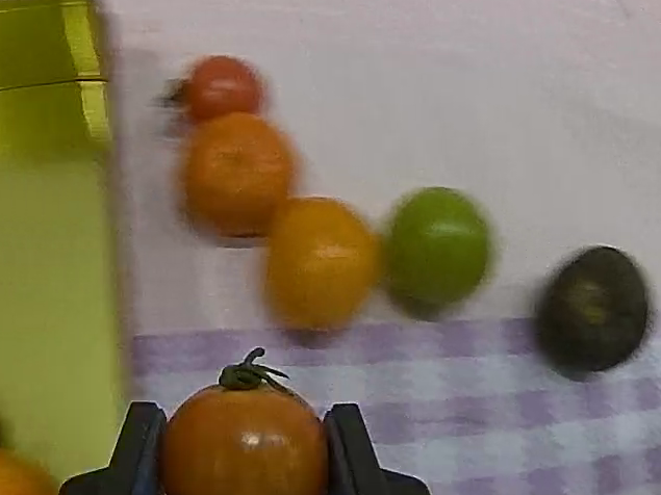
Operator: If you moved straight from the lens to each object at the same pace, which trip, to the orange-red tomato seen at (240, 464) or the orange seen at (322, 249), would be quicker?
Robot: the orange-red tomato
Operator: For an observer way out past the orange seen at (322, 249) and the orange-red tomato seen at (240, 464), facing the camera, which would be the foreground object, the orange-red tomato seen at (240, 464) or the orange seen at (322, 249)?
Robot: the orange
